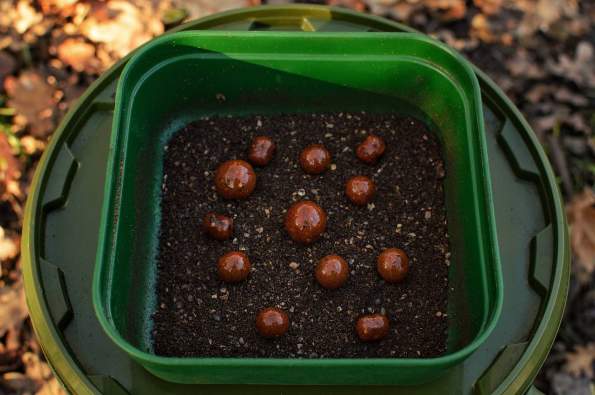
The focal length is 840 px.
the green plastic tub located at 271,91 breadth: 183 mm
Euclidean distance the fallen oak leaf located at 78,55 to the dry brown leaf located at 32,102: 47 mm
